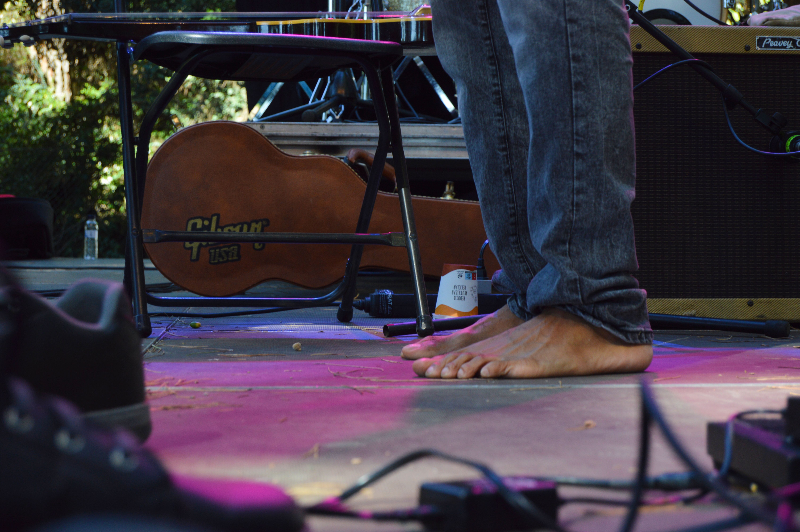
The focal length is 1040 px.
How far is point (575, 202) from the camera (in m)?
1.355
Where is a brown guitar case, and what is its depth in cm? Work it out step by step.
Pixel: (281, 203)
Edges: (144, 196), (482, 241)
Apparent size = √((482 - 144)² + (241 - 196)²) = 341 px
Real size ≈ 83.0 cm
Distance = focal length · real size / apparent size = 1040 · 83.0 / 341 = 253.1 cm
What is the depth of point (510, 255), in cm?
152.0
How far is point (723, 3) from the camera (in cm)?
227.8
